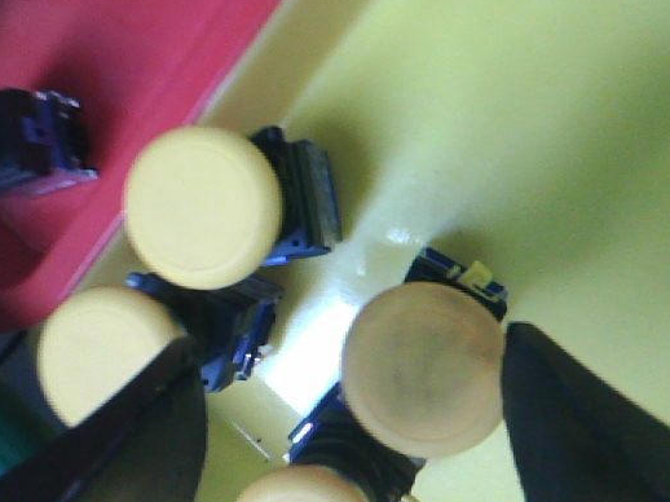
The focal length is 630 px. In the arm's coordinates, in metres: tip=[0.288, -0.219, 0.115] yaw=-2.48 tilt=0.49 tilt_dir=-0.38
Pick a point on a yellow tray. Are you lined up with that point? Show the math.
Yellow tray: pixel (582, 105)
Going straight down, the gripper lands at: (381, 359)
Gap right in the image ≈ 0.050 m
Gap up in the image ≈ 0.066 m
Image right, in the arm's axes = (cos(yaw), sin(yaw)) = (cos(-2.48), sin(-2.48)) = (-0.789, -0.614)
Image up, in the arm's axes = (-sin(yaw), cos(yaw)) = (0.614, -0.789)
Move = gap right × image right + gap up × image up = 0.050 × (-0.789, -0.614) + 0.066 × (0.614, -0.789) = (0.001, -0.083) m
New position = tip + move = (0.288, -0.219) + (0.001, -0.083) = (0.289, -0.302) m
Distance to move = √(0.001² + (-0.083)²) = 0.083 m
Lined up (within 0.02 m)? 0.083 ≥ 0.02, so no
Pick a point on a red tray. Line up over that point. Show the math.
Red tray: pixel (131, 16)
Going straight down, the gripper lands at: (381, 359)
Gap right in the image ≈ -0.104 m
Gap up in the image ≈ 0.111 m
Image right, in the arm's axes = (cos(yaw), sin(yaw)) = (cos(-2.48), sin(-2.48)) = (-0.789, -0.614)
Image up, in the arm's axes = (-sin(yaw), cos(yaw)) = (0.614, -0.789)
Move = gap right × image right + gap up × image up = -0.104 × (-0.789, -0.614) + 0.111 × (0.614, -0.789) = (0.150, -0.024) m
New position = tip + move = (0.288, -0.219) + (0.150, -0.024) = (0.438, -0.243) m
Distance to move = √(0.150² + (-0.024)²) = 0.152 m
Lined up before moving (within 0.02 m)? 0.152 ≥ 0.02, so no
